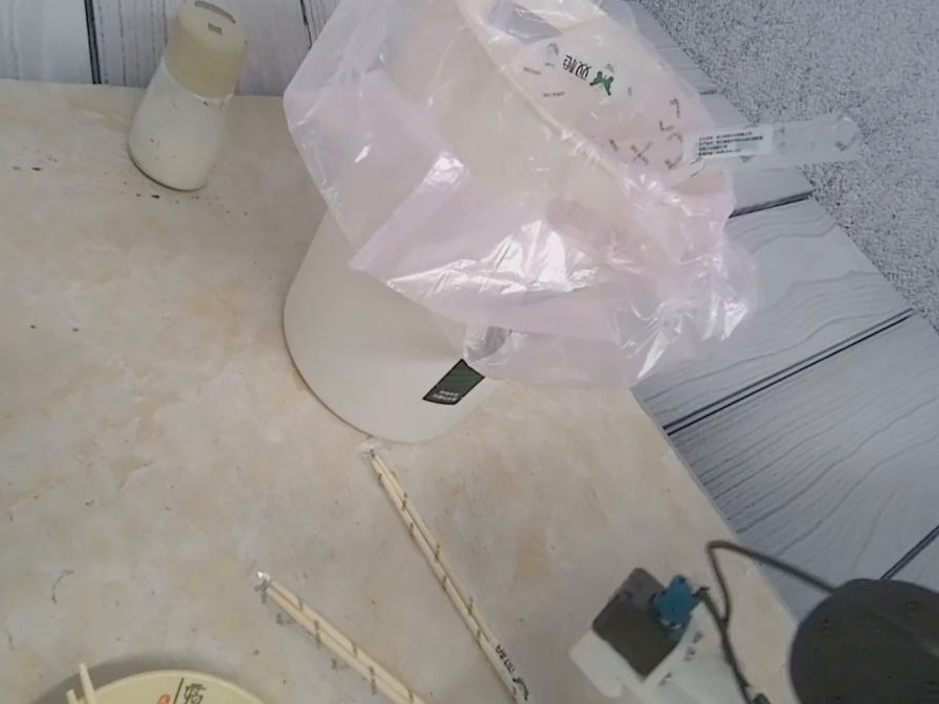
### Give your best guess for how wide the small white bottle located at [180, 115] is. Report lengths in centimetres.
5.1 centimetres

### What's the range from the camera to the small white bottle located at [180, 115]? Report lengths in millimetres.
478 millimetres

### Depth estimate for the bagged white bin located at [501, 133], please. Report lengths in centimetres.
31.4 centimetres

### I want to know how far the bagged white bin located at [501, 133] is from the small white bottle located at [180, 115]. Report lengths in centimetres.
25.8 centimetres

